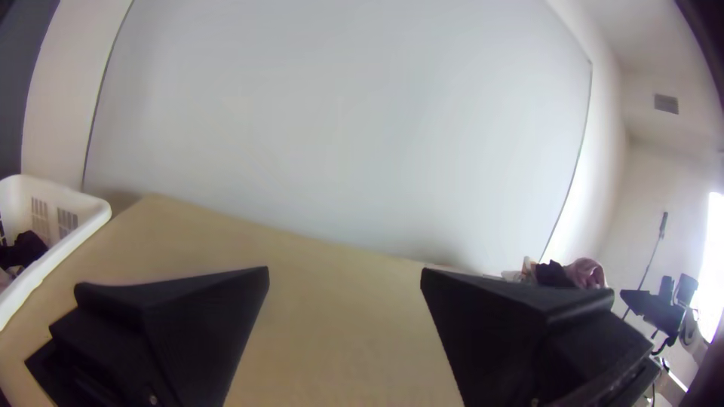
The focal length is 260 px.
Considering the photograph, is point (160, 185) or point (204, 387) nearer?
point (204, 387)

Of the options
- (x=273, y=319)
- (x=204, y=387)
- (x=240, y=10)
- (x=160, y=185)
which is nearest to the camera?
(x=204, y=387)

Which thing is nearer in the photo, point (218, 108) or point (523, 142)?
point (218, 108)

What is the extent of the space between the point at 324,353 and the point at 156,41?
81.5cm

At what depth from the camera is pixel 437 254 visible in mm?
832

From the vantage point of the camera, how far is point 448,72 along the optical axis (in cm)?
64.8

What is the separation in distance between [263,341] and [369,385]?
12.4cm

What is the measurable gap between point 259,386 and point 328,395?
0.221ft

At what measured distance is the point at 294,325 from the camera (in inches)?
11.53

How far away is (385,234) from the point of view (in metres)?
0.764

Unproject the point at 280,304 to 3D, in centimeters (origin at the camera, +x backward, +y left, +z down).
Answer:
(-32.3, 8.4, 12.7)

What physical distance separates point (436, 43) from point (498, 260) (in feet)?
2.764

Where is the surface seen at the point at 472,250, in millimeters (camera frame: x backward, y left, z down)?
(-868, -473, 155)

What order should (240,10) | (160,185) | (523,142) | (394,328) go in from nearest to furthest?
(394,328) < (240,10) < (160,185) < (523,142)

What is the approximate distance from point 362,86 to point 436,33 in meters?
0.299

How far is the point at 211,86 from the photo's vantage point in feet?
1.768

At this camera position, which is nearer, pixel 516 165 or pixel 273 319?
pixel 273 319

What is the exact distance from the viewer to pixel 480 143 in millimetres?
740

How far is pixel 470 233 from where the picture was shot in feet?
2.751

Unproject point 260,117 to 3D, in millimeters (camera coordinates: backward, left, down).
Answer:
(-592, 205, -223)

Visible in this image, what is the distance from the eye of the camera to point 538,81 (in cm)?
71.4

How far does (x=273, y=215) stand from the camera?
0.673 meters

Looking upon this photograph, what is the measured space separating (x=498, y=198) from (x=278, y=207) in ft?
2.439
